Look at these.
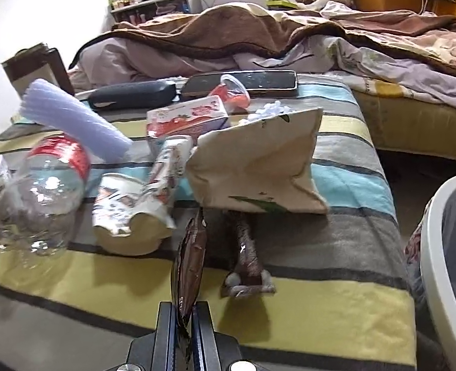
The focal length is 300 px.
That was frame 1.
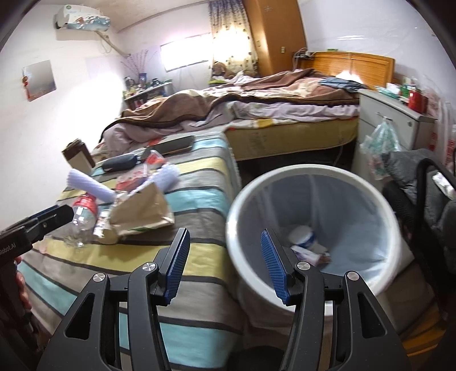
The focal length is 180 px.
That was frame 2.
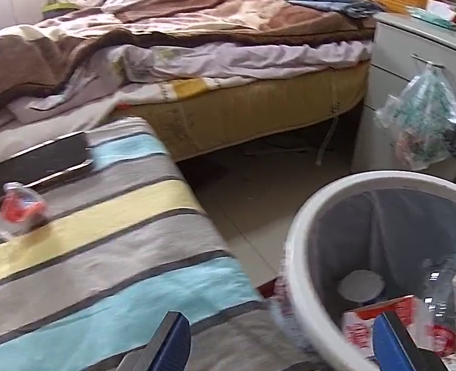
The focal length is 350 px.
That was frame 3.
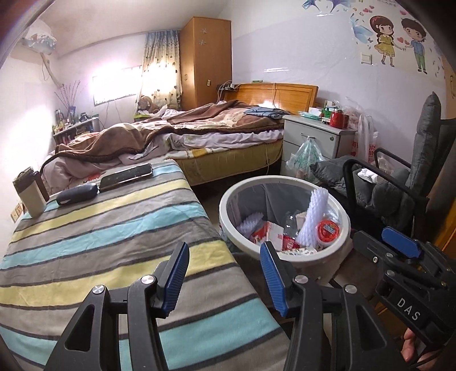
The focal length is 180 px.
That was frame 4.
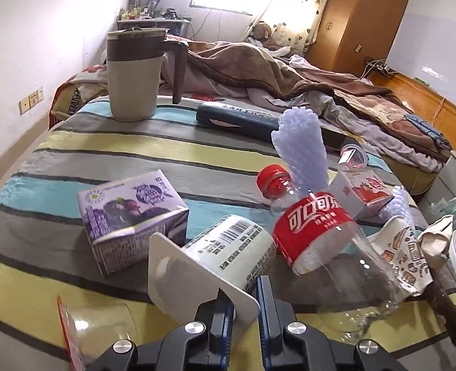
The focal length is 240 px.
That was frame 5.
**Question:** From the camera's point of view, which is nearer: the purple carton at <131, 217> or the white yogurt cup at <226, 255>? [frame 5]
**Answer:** the white yogurt cup

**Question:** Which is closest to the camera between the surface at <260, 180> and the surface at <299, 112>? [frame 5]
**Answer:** the surface at <299, 112>

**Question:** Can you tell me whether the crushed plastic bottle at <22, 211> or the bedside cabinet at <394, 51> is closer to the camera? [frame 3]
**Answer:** the crushed plastic bottle

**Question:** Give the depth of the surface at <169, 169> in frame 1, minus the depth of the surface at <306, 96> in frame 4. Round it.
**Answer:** -36 inches

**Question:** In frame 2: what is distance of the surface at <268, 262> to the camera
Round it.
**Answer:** 4 inches

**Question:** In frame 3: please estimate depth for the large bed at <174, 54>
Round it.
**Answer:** 34 inches

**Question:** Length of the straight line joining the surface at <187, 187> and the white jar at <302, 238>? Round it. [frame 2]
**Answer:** 9 inches

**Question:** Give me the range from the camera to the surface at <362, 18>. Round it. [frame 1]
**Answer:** 54 inches

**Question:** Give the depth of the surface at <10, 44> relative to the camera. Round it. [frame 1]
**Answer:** 51 inches

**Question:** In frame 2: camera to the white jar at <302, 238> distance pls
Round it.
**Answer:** 11 inches

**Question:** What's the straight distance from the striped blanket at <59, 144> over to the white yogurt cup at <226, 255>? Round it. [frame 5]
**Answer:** 11 inches

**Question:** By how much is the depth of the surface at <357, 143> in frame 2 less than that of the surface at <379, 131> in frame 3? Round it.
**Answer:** 10 inches

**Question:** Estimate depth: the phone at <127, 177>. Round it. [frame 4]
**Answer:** 16 inches

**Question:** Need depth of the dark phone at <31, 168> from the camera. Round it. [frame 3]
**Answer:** 14 inches

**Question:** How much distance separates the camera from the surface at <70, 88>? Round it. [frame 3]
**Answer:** 29 inches

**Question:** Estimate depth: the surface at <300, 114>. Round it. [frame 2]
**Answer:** 31 inches

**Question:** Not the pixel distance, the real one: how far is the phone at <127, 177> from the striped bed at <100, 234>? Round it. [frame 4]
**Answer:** 8 inches

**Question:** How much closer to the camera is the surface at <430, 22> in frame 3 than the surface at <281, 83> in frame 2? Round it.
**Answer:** 22 inches

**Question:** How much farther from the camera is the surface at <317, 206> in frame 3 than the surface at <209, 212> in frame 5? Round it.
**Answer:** 3 inches

